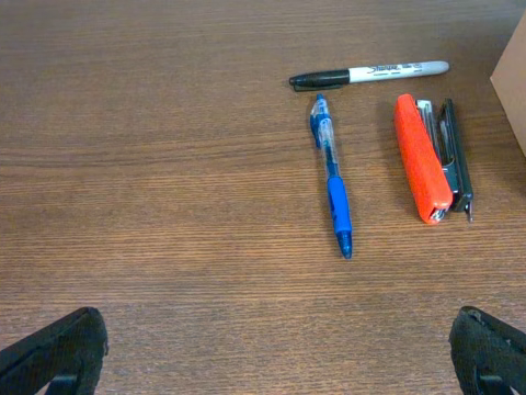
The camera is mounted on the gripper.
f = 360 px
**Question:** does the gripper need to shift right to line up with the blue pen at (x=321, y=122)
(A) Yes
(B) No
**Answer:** (A)

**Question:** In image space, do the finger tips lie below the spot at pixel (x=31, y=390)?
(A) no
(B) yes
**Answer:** (A)

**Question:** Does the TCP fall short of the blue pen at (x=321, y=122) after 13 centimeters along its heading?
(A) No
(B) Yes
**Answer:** (B)

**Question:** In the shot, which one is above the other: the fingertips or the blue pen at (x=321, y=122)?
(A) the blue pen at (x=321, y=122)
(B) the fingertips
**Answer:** (A)

